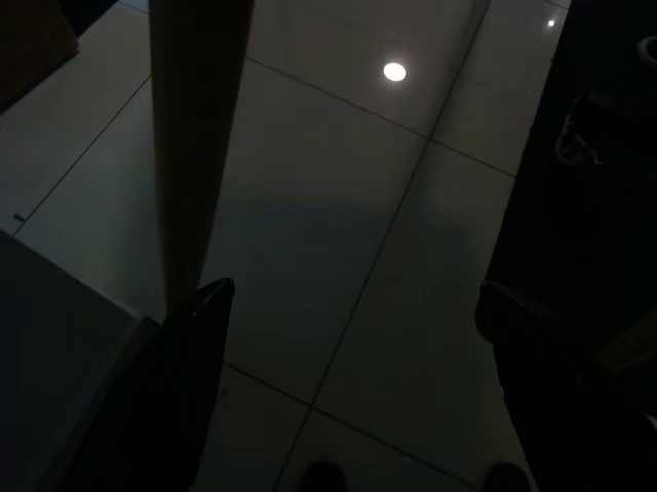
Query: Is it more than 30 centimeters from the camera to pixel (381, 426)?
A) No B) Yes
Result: B
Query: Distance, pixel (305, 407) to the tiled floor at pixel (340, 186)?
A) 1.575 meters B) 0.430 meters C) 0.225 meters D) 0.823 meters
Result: B
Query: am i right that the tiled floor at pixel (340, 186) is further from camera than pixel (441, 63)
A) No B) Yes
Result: A
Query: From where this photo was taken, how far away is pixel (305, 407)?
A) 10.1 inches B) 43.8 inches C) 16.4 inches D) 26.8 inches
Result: D
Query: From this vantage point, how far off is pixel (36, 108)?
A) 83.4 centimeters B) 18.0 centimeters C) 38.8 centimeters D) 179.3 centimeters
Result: A
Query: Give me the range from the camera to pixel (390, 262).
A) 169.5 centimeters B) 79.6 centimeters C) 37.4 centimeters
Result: B
